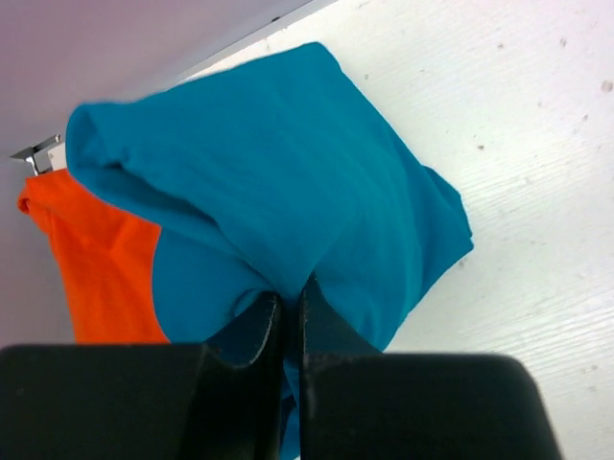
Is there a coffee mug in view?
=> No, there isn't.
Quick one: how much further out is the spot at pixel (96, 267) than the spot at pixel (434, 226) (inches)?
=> Looks like 2 inches.
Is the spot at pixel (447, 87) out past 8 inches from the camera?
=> Yes
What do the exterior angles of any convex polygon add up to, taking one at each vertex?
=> They always add up to 360 degrees.
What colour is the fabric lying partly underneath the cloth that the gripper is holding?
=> Bright orange-red
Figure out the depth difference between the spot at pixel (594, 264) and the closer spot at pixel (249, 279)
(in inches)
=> 6 inches, approximately.
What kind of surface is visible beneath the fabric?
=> It is a pale, whitish surface with small specks and marks on it.
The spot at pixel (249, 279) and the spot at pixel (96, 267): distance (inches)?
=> Just about 10 inches.
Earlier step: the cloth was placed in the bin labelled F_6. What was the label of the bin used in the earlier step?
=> F_6
